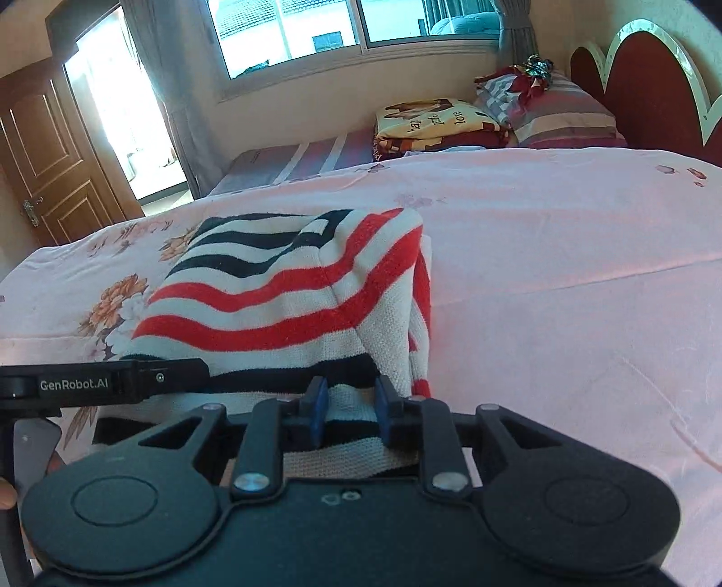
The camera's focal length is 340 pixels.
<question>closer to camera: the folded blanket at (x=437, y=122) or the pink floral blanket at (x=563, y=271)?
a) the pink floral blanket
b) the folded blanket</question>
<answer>a</answer>
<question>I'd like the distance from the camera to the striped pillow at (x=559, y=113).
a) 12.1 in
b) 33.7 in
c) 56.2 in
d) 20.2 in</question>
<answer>b</answer>
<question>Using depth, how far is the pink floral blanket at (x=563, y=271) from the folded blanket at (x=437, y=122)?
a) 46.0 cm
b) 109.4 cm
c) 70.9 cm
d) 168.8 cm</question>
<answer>b</answer>
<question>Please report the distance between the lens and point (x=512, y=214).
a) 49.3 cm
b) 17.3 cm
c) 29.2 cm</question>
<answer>c</answer>
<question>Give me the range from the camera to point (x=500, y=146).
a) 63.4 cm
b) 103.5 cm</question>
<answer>b</answer>
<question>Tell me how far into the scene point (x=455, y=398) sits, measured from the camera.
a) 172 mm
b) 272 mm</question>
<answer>a</answer>
